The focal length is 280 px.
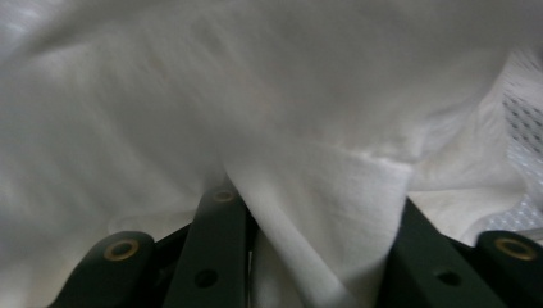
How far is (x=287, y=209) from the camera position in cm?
7.3

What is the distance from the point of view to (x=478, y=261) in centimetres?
5.9

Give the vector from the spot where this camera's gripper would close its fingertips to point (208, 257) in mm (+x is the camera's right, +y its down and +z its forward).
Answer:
(-22, 18, -57)

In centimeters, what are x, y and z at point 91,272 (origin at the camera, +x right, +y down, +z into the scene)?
(-3.5, 2.3, 5.3)

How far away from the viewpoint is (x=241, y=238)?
0.061m

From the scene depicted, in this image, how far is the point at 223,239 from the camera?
0.060 meters

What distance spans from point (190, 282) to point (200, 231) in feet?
0.053

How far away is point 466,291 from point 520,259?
0.019m

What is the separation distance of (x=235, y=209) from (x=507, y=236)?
6.3 centimetres

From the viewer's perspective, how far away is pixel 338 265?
0.207 feet

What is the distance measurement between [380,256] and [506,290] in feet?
0.072

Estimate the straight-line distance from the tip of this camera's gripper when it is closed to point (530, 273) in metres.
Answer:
0.074

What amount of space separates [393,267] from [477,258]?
0.064ft

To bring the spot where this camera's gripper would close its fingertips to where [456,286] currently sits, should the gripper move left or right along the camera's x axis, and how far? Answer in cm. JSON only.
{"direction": "right", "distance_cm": 2.2}

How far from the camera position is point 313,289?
6.1cm

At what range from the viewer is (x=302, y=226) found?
0.069 m

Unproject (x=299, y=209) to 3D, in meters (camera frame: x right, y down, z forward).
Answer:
(0.007, 0.014, 0.071)

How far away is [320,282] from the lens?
0.060 m

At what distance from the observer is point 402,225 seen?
0.214ft

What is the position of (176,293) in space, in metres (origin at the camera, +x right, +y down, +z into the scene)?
(-0.016, 0.024, 0.047)
